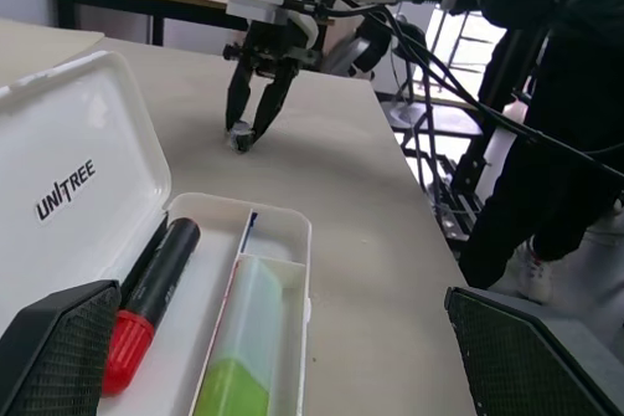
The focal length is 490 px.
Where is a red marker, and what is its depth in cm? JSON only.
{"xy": [142, 316], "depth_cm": 20.1}
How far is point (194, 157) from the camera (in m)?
0.384
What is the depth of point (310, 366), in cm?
20.3
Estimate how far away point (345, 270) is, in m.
0.271
